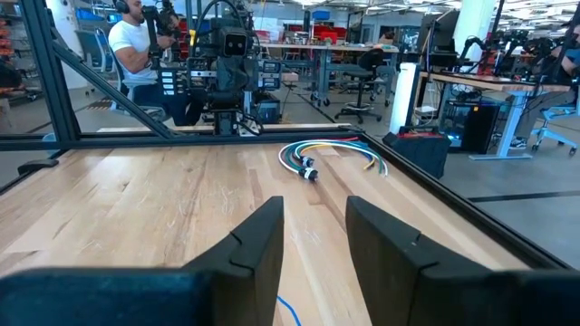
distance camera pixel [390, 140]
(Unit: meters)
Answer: 2.178m
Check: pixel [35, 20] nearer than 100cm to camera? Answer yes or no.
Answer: yes
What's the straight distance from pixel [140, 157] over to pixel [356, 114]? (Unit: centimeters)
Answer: 345.0cm
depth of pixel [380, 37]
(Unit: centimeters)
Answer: 429.2cm
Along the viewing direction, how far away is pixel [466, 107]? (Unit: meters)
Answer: 2.928m
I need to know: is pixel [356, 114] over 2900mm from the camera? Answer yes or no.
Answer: yes
